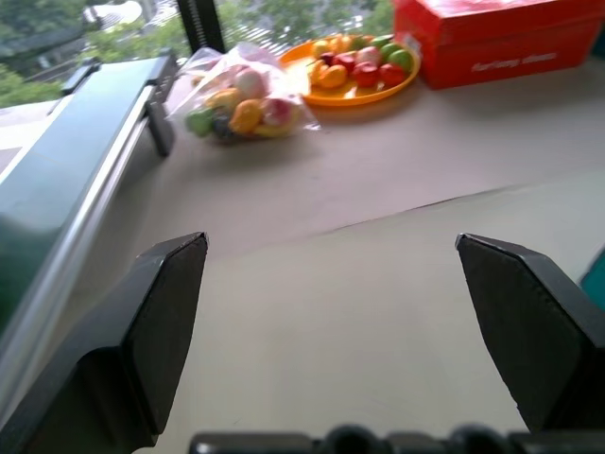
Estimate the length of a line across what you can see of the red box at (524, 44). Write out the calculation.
Actual span ≈ 20.9 cm
Endpoints: (411, 44), (592, 44)
Span in pixels = 592 - 411 = 181 px
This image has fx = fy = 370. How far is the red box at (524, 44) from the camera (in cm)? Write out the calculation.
Distance = focal length * actual span / span in pixels = 370 * 20.9 / 181 = 42.7 cm
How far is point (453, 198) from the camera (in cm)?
32.9
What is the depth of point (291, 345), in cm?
25.1
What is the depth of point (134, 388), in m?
0.062
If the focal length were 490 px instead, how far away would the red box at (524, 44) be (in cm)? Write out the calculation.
Distance = focal length * actual span / span in pixels = 490 * 20.9 / 181 = 56.6 cm
